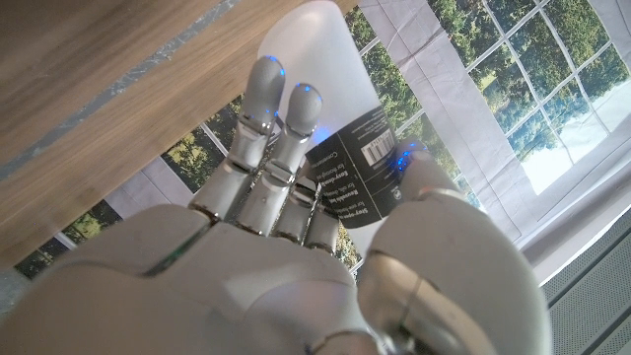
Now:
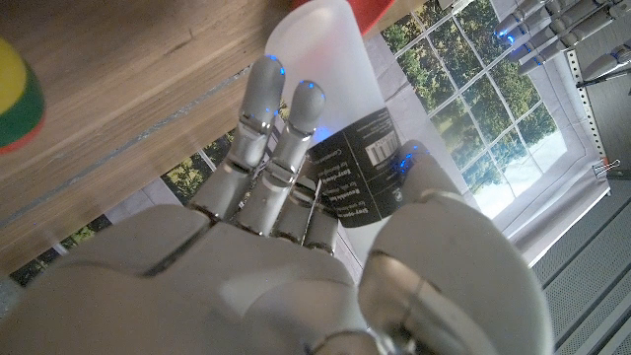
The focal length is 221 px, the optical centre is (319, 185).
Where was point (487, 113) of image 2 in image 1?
[540, 62]
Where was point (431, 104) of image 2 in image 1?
[470, 54]
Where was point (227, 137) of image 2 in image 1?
[231, 107]
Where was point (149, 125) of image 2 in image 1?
[120, 73]
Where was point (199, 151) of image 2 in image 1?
[201, 124]
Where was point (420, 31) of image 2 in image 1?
out of view
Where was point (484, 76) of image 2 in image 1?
[537, 15]
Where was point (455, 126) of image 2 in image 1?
[499, 80]
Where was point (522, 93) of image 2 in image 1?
[585, 33]
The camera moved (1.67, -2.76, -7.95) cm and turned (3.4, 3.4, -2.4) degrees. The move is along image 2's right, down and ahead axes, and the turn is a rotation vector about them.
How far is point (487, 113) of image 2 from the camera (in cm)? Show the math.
In image 1: (540, 62)
Lens distortion: small, but non-square pixels can throw off triangulation
Depth by eye ≈ 72.5 cm
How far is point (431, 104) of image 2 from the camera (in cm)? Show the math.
In image 1: (470, 54)
Lens distortion: small, but non-square pixels can throw off triangulation
Depth by eye ≈ 68.9 cm
